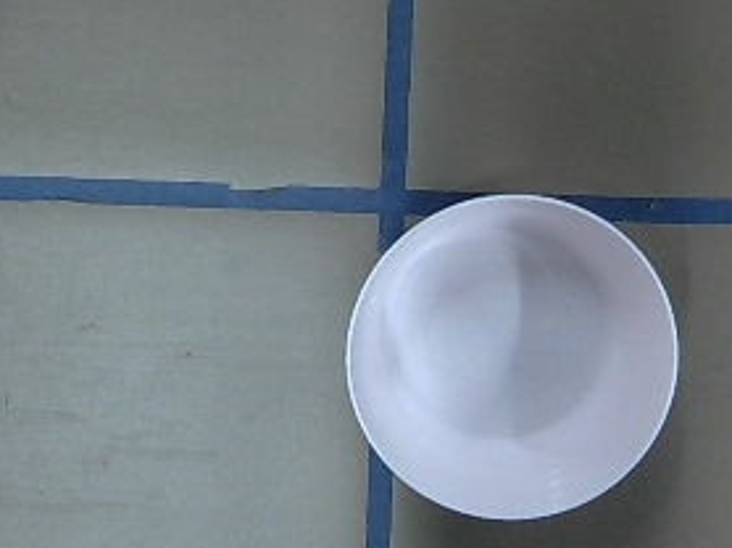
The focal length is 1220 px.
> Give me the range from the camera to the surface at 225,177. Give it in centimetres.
47.6
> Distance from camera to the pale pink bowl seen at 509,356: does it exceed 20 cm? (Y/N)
Y
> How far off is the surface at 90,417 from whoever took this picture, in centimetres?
49.1
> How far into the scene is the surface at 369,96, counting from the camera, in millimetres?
470
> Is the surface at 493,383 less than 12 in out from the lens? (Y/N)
N
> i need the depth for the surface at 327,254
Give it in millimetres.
480
